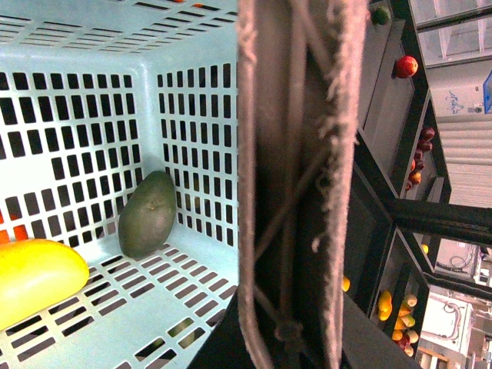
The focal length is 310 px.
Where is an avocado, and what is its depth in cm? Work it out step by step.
Pixel: (147, 214)
Opposite edges: (125, 255), (171, 181)
Apparent size = √((171 - 125)² + (255 - 181)²) = 87 px
Physical size ≈ 9.4 cm
Distance from the camera = focal length × physical size / apparent size = 310 × 9.4 / 87 = 33.5 cm
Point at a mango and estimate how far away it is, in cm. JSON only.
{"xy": [34, 279], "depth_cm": 23.9}
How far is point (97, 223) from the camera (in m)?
0.32
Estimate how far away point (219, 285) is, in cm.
30.1
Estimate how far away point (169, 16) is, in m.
0.21
